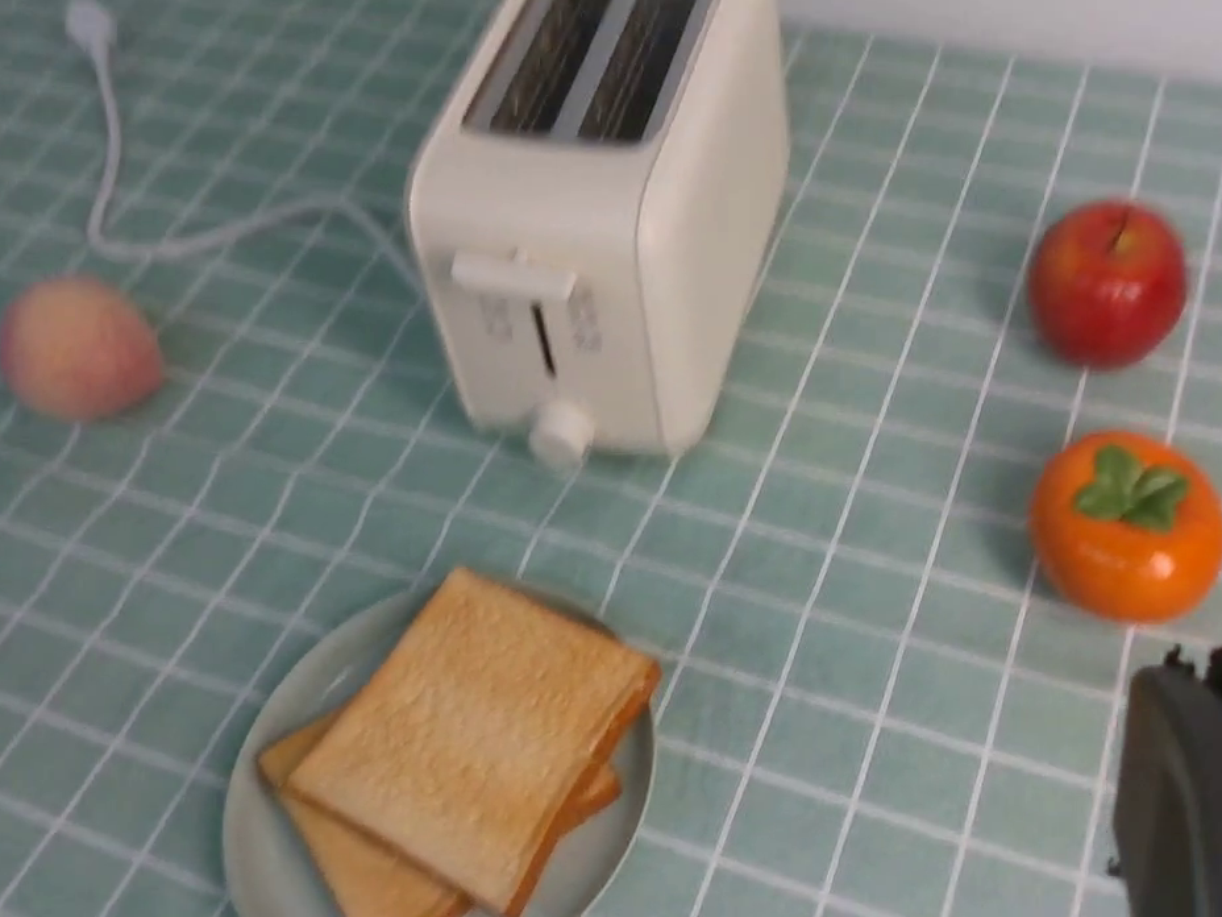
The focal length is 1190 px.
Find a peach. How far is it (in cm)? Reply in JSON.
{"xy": [78, 348], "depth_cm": 65.5}
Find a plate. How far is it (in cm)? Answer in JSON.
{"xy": [260, 855], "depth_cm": 51.9}
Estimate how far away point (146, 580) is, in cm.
62.8
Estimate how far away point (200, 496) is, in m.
0.660
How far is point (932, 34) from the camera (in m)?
0.829
